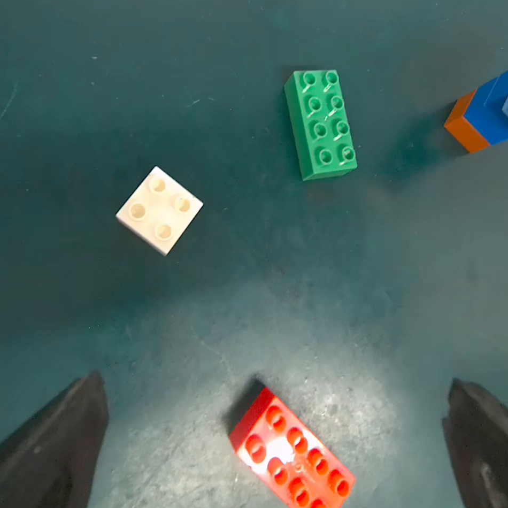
Q: To get the green brick @ (x=315, y=99) sliding toward the orange brick @ (x=458, y=126), which side of it do I hit, left or right, camera view? Answer in JSON.
A: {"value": "left"}
Q: Which side of the green brick @ (x=315, y=99) would I tap, left or right as seen in the image, to move it farther from the orange brick @ (x=458, y=126)? Answer in JSON.
A: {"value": "right"}
